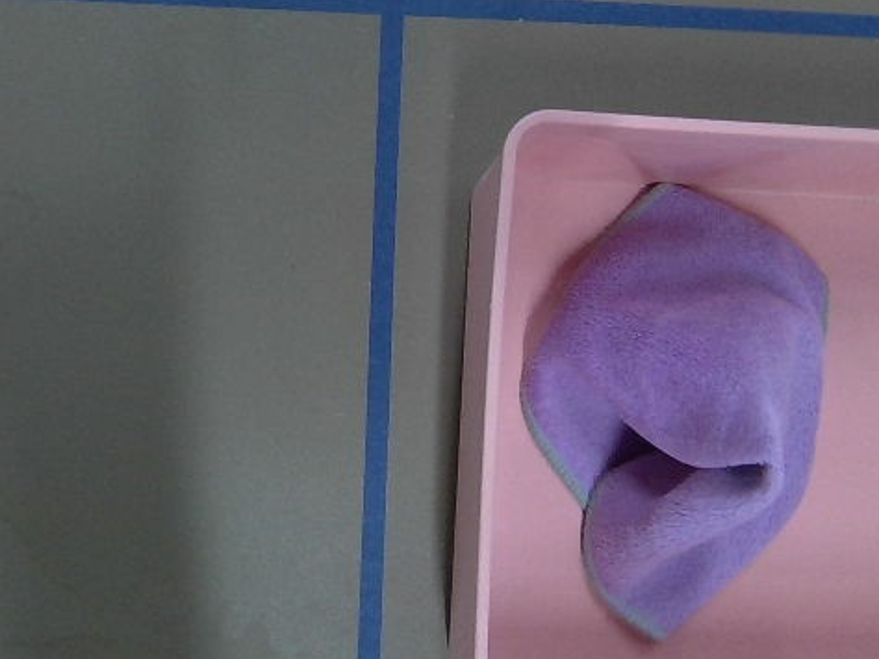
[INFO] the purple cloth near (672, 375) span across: 13.5 cm
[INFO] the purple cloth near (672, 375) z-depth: 31.6 cm
